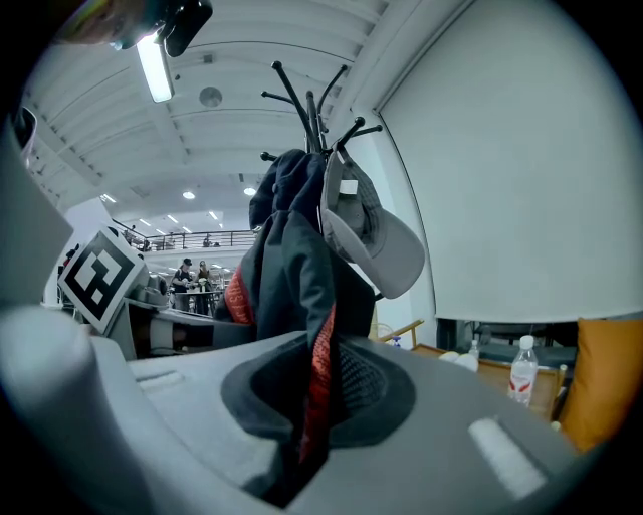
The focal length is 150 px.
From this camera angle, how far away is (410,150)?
0.888 meters

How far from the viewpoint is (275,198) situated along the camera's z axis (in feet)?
0.834

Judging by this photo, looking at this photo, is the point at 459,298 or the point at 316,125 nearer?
the point at 316,125

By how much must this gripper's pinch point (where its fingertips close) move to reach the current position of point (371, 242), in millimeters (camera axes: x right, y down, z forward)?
(96, -78, 163)

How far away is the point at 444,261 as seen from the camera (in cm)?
75.9

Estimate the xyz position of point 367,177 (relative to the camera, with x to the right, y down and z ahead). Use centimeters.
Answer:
(9.0, -15.8, 27.8)

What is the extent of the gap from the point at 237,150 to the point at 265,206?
2256 mm

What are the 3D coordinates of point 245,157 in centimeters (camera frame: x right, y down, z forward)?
(-106.8, -137.5, 175.5)

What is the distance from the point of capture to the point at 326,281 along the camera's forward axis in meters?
0.097

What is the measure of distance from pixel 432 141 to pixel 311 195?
107.9cm

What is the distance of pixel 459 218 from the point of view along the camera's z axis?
0.651 metres

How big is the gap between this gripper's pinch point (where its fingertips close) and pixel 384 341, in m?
0.659

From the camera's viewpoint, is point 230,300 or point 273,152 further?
point 273,152

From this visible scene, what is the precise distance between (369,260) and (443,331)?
1128 mm

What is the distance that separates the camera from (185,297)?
2.499m

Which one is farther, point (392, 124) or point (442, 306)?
point (392, 124)

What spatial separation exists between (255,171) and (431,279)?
2.280 m

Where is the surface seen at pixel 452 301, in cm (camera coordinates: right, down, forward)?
(75.5, 26.1, 70.0)

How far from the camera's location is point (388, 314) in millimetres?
950

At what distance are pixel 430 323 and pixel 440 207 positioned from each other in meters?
0.716

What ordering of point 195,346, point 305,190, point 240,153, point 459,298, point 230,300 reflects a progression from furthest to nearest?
point 240,153 → point 459,298 → point 305,190 → point 230,300 → point 195,346

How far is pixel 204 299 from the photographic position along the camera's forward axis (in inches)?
107.31

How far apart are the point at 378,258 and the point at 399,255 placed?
3.4cm

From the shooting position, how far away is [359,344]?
0.081m

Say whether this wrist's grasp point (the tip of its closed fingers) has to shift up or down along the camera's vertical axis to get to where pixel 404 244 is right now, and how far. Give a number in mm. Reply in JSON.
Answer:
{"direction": "up", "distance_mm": 72}

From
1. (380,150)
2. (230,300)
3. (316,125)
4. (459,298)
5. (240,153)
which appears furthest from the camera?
(240,153)

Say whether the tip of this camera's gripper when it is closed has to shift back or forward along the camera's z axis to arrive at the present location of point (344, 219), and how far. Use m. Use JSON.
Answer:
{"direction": "forward", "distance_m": 0.143}
